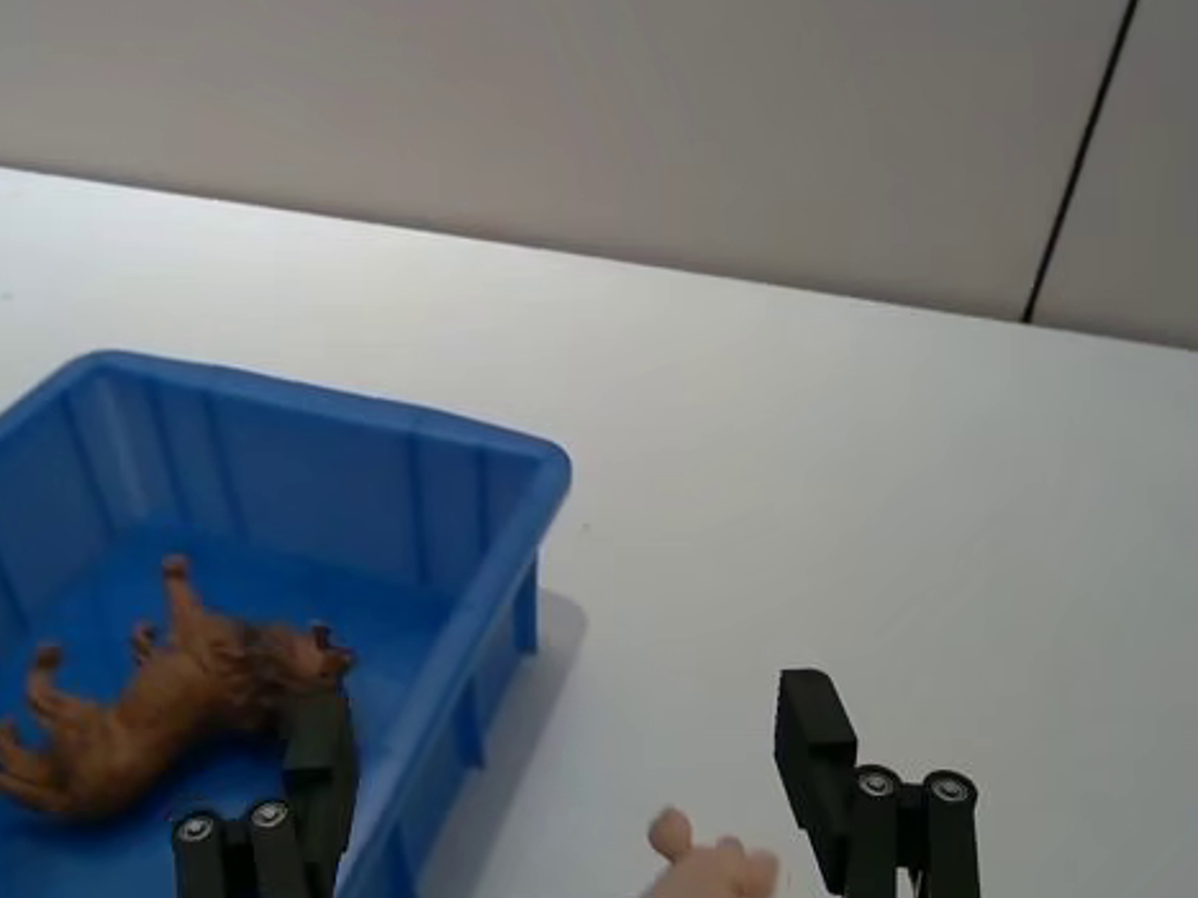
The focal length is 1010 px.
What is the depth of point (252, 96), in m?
0.569
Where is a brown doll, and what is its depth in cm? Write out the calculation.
Position in the image: (709, 881)
Edges: (671, 864), (773, 886)
Span in pixels = sqrt((773 - 671)^2 + (886 - 864)^2) = 104 px
Physical span: about 2.6 cm
Depth = focal length * physical span / span in pixels = 1010 * 2.6 / 104 = 25.2 cm
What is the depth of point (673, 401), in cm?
45.6
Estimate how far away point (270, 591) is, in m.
0.357
